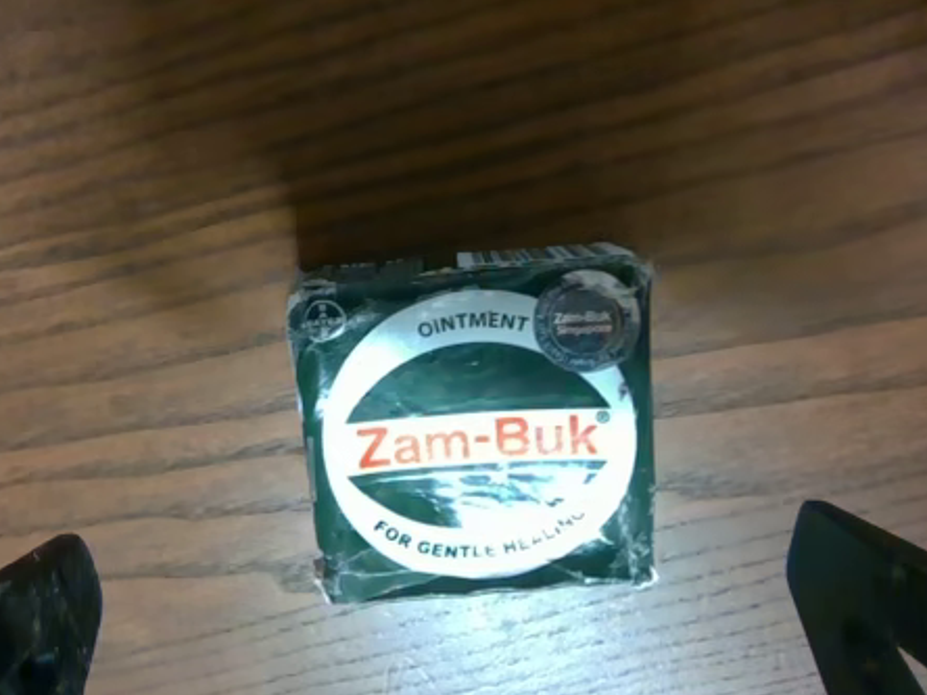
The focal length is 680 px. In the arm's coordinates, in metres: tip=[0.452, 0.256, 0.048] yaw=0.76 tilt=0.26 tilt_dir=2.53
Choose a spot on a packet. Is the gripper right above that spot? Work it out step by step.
Packet: pixel (470, 362)
Where the gripper would land: (434, 499)
Error right in the picture: about 0.006 m
Error up in the picture: about 0.025 m
Picture right, in the arm's axes = (cos(yaw), sin(yaw)) = (cos(0.76), sin(0.76)) = (0.725, 0.689)
Picture up, in the arm's axes = (-sin(yaw), cos(yaw)) = (-0.689, 0.725)
Move = error right * picture right + error up * picture up = 0.006 * (0.725, 0.689) + 0.025 * (-0.689, 0.725) = (-0.013, 0.022) m
Goal = tip + move = (0.452, 0.256) + (-0.013, 0.022) = (0.439, 0.278) m
Distance to move = sqrt((-0.013)^2 + 0.022^2) = 0.026 m
Lined up (within 0.02 m)? 0.026 >= 0.02, so no
